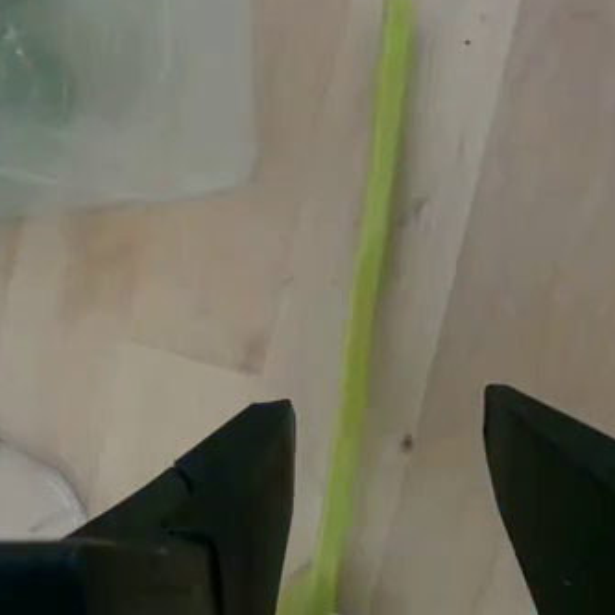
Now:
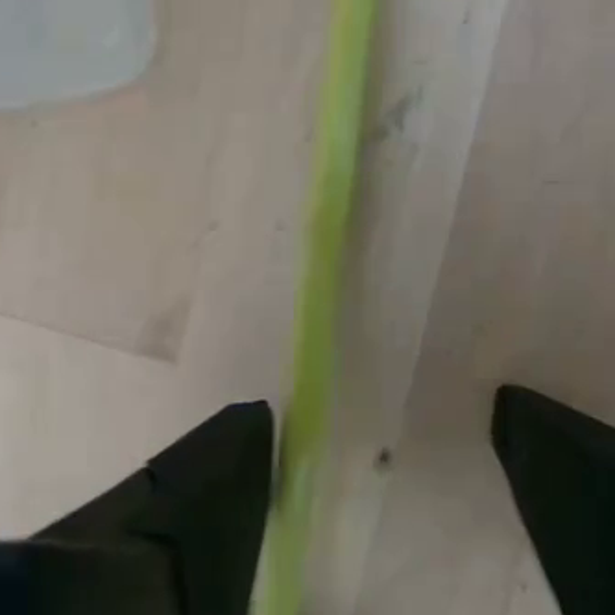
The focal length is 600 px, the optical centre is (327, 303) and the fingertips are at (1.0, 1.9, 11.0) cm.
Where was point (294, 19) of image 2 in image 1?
[348, 149]
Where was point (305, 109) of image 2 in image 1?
[354, 206]
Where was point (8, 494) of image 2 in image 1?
[125, 471]
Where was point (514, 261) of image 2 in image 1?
[494, 308]
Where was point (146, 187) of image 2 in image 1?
[242, 255]
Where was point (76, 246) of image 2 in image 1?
[191, 294]
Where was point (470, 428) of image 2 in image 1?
[467, 422]
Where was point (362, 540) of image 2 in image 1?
[389, 506]
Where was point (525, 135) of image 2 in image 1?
[500, 224]
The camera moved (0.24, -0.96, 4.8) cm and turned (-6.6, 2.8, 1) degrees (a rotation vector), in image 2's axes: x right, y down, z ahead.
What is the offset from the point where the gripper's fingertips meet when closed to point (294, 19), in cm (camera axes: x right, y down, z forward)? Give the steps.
In image 1: (348, 149)
Lens distortion: small
With the camera's turn undone = (348, 149) rotated by (6.6, -2.8, -1) degrees = (315, 73)
Shift in y = 73 − 19 = 54 px
Pixels from centre = 73 − 303 = -230 px
Depth = (focal length × move down − pixels from centre × move ahead) ÷ shift = (600 × (-0.96) − (-230) × 4.8) ÷ 54 = (-576 − (-1104)) ÷ 54 = 528 ÷ 54 = 9.8 cm
Right of the camera = (x − centre x) × depth ÷ focal length = (294 − 327) × 9.8 ÷ 600 = -0.5 cm
Down from the camera = (y − centre y) × depth ÷ focal length = (19 − 303) × 9.8 ÷ 600 = -4.6 cm
Offset = (right, down, depth) − fingertips = (-0.5, -4.6, 9.8) − (1.0, 1.9, 11.0) = (-1.5, -6.5, -1.2) cm
Between the fingers? no
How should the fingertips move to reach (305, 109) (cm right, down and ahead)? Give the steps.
In image 1: (354, 206)
Lens distortion: small
With the camera's turn undone = (354, 206) rotated by (6.6, -2.8, -1) degrees = (323, 133)
Shift in y = 133 − 109 = 24 px
Pixels from centre = 133 − 303 = -170 px
Depth = (focal length × move down − pixels from centre × move ahead) ÷ shift = (600 × (-0.96) − (-170) × 4.8) ÷ 24 = (-576 − (-816)) ÷ 24 = 240 ÷ 24 = 10.0 cm
Right of the camera = (x − centre x) × depth ÷ focal length = (305 − 327) × 10.0 ÷ 600 = -0.4 cm
Down from the camera = (y − centre y) × depth ÷ focal length = (109 − 303) × 10.0 ÷ 600 = -3.2 cm
Offset = (right, down, depth) − fingertips = (-0.4, -3.2, 10.0) − (1.0, 1.9, 11.0) = (-1.4, -5.1, -1.0) cm
Between the fingers? no
